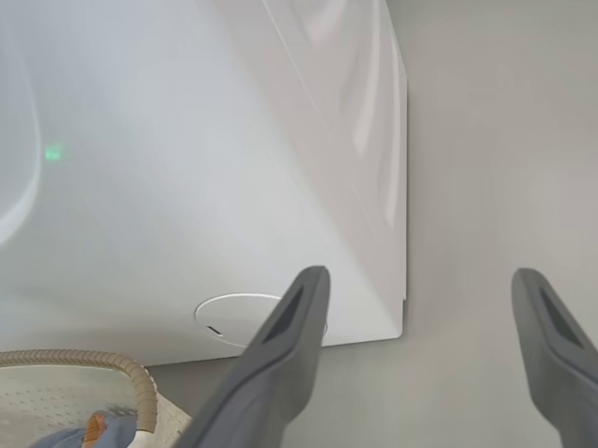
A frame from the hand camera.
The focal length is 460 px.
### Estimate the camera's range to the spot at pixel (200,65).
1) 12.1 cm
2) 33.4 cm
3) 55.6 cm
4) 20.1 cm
4

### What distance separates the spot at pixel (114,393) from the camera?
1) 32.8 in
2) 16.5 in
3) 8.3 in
2

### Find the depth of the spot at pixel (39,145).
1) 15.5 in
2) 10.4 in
2

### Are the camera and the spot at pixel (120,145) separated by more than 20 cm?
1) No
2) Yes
2

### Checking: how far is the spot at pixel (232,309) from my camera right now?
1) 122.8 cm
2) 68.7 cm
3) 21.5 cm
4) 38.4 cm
4

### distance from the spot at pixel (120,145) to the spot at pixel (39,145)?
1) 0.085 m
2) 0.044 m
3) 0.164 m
2

